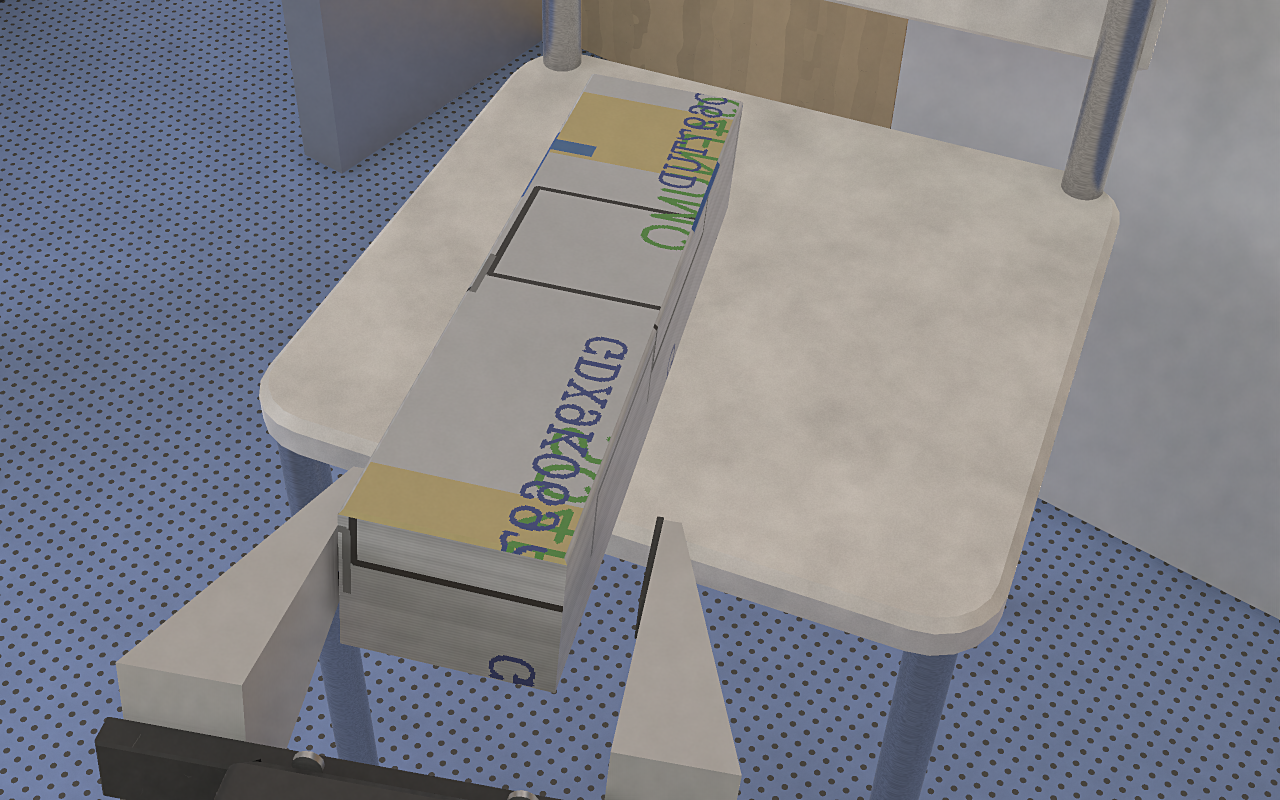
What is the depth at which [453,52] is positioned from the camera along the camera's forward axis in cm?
189.0

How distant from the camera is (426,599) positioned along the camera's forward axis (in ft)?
0.96

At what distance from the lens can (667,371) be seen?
38.2 cm

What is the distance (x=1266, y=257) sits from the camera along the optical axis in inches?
47.27

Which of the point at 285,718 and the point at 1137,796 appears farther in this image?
the point at 1137,796

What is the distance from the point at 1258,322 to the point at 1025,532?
48.1 cm

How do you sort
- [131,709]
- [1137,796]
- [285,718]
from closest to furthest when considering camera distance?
[131,709]
[285,718]
[1137,796]

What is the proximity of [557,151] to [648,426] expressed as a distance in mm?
79

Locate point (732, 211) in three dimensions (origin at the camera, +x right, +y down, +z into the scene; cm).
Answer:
(6.0, -12.3, 104.6)

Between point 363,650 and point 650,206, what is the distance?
1031 millimetres

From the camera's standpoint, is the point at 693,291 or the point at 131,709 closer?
the point at 131,709

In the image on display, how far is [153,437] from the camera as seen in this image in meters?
1.52

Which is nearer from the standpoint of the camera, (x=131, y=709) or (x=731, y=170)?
(x=131, y=709)

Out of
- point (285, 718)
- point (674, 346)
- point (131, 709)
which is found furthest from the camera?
point (674, 346)

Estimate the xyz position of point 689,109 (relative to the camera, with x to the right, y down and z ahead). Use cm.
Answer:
(1.3, -7.7, 42.6)

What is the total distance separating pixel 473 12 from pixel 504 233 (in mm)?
1587

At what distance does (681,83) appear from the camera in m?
1.15

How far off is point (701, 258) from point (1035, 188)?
0.72 metres

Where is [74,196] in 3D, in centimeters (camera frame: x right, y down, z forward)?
(-63.0, -22.7, 178.5)

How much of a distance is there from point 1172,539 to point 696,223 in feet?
3.76

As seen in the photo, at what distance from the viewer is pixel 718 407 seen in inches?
36.07

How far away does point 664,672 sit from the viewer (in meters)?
0.27

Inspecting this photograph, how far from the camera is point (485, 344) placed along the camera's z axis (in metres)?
0.33
